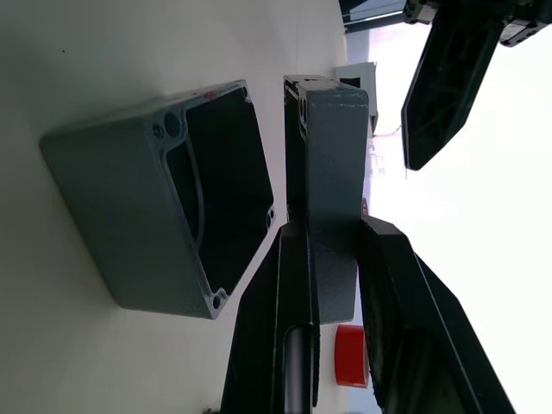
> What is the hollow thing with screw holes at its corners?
It looks like an enclosure or junction box with its cover off.
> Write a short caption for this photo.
A black gripper holds a grey part beside an open enclosure on a pale surface.
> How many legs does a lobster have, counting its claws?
Ten
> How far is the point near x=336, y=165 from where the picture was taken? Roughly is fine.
Roughly 86 mm from the viewpoint.
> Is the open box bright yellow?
No, the open box is grey.
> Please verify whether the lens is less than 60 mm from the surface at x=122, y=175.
No.
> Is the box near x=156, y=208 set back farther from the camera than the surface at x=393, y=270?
Yes.
